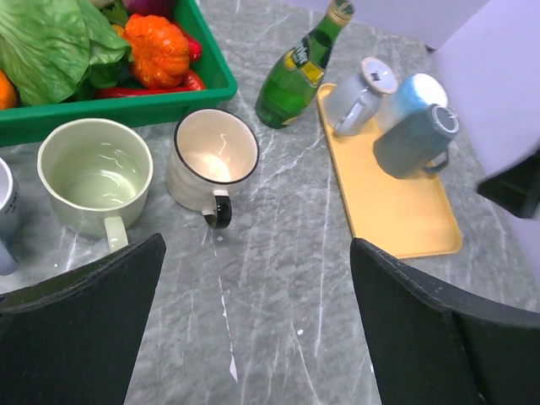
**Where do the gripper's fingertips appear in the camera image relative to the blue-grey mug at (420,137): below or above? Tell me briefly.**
The gripper's fingertips appear below the blue-grey mug at (420,137) in the camera image.

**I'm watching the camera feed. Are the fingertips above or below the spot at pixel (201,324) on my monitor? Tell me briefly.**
The fingertips appear above the spot at pixel (201,324) in the picture.

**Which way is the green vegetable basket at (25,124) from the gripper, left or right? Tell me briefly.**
left

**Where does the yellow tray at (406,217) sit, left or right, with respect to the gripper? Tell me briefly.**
For the yellow tray at (406,217), it's right.

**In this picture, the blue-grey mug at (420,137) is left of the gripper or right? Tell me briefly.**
That's right.

